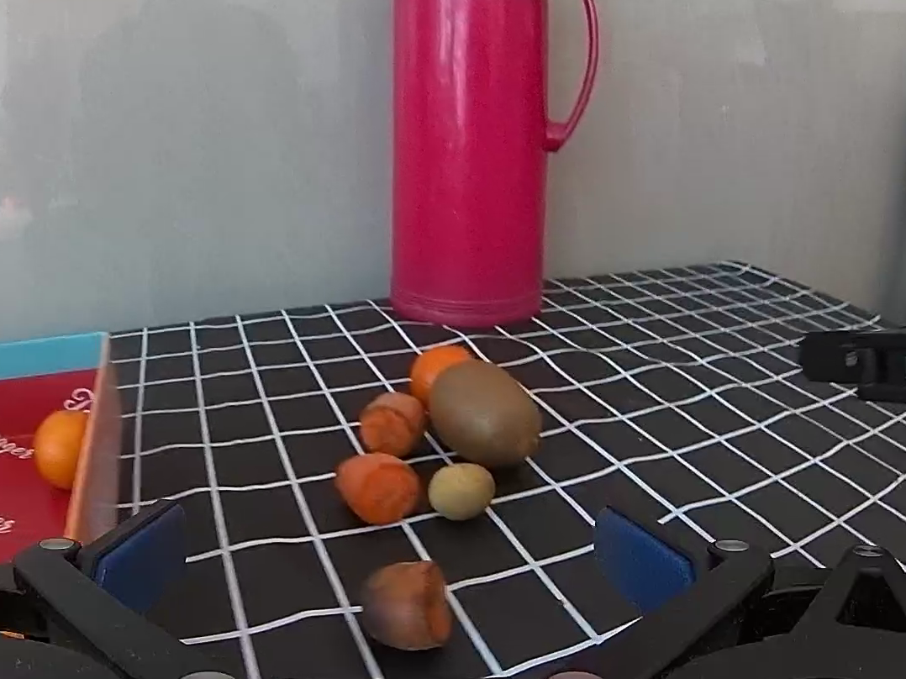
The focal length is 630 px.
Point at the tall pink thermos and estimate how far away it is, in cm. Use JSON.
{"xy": [473, 103], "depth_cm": 44.2}
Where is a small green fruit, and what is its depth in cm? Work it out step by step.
Position in the image: (460, 492)
Edge pixels: (428, 492), (495, 492)
Apparent size = 495 - 428 = 67 px
Physical size ≈ 2.8 cm
Depth = focal length * physical size / apparent size = 630 * 2.8 / 67 = 26.3 cm
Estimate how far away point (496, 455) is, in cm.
28.8
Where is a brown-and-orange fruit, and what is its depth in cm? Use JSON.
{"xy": [408, 605], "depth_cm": 18.1}
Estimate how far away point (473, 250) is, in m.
0.48
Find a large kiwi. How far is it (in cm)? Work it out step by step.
Position in the image: (483, 414)
Edge pixels: (441, 373), (526, 458)
Apparent size = sqrt((526 - 441)^2 + (458 - 373)^2) = 120 px
Physical size ≈ 5.8 cm
Depth = focal length * physical size / apparent size = 630 * 5.8 / 120 = 30.4 cm
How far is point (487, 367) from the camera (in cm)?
31.3
